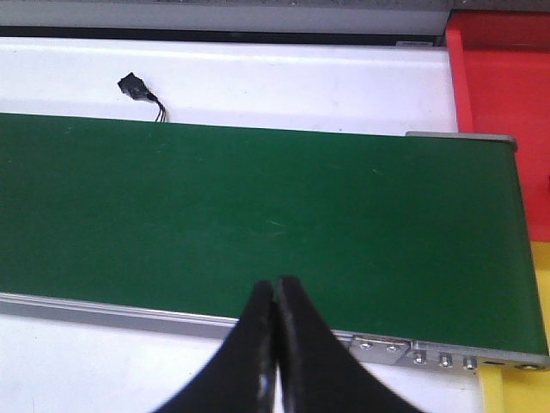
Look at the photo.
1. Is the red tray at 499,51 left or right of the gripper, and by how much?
22.7 centimetres right
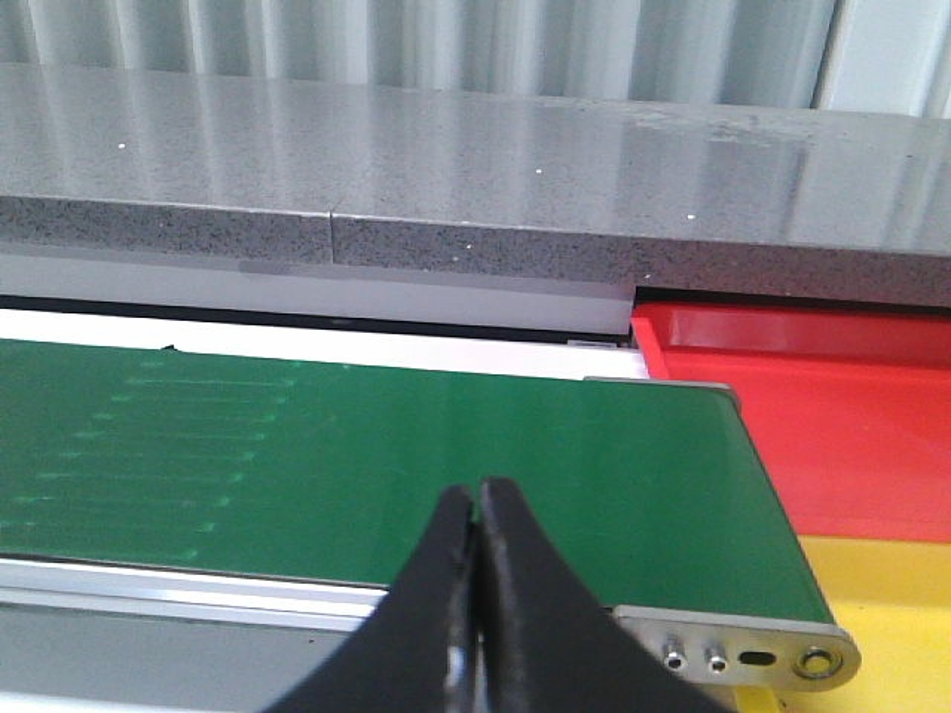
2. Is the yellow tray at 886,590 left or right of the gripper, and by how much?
18.4 centimetres right
